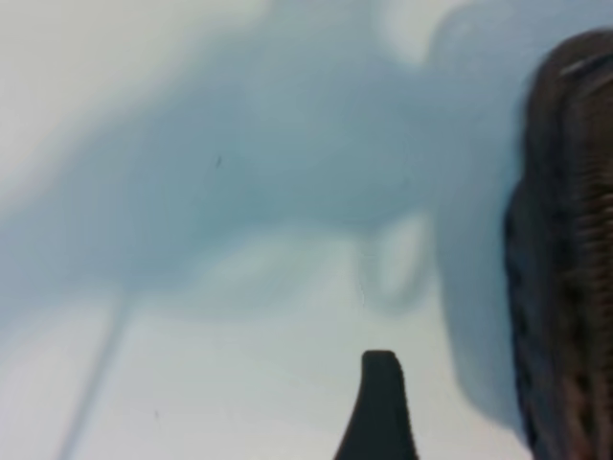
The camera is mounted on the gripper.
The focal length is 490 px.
What's the camera depth reading for the surface at [122, 252]?
19.3 centimetres
Estimate the camera's range to the surface at [449, 49].
19.4 centimetres
Using depth, how far is the surface at [45, 234] from the surface at [251, 307]?
8.4 centimetres
Say the depth of the surface at [45, 234].
19.2 centimetres
What's the distance from my viewpoint to the surface at [322, 173]?
19.5 centimetres
Estimate the camera's range to the surface at [219, 119].
19.2 centimetres
Depth reading at the surface at [525, 314]?
20.0 centimetres
